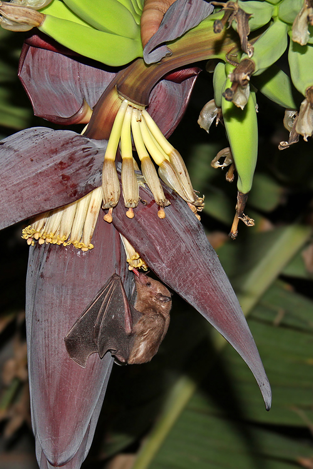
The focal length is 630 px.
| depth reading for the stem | 416mm |
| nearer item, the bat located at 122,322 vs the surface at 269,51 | The surface at 269,51 |
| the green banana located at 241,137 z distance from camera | 404mm |
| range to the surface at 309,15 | 360mm |
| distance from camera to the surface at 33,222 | 446mm |
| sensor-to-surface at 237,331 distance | 397mm |
